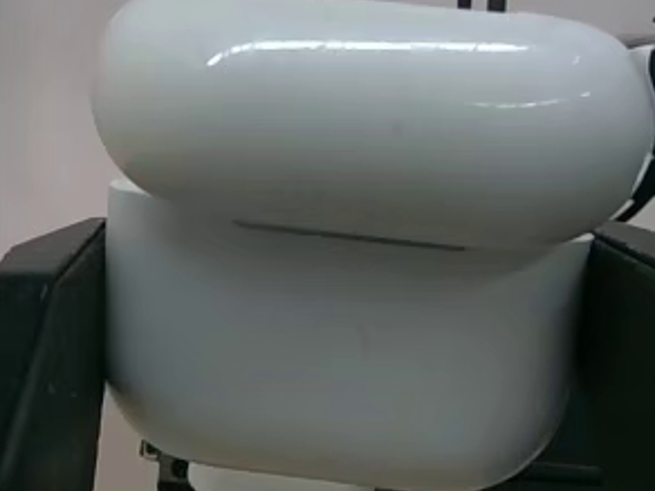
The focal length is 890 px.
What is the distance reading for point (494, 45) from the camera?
7.8 centimetres

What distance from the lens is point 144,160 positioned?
0.08 m

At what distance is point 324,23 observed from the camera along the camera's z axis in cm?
7.8

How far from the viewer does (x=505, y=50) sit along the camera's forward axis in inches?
3.07

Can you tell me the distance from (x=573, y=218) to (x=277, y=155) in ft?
0.09

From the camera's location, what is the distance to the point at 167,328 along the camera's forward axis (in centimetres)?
9.3

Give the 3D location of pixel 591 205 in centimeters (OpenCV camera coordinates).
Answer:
(2.3, -0.4, 8.0)

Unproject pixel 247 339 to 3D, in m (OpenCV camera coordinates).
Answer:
(-0.008, 0.010, 0.092)

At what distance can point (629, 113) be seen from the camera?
78 millimetres

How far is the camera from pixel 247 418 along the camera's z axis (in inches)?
3.74

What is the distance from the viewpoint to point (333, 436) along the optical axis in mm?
95

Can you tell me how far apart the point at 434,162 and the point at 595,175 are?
1.4 centimetres

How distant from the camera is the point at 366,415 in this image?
94 millimetres

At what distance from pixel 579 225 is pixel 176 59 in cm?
3.9

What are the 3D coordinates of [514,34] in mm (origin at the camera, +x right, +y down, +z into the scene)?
(16, -19, 79)

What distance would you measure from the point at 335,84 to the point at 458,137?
0.01 metres

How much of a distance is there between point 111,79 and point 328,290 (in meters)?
0.03
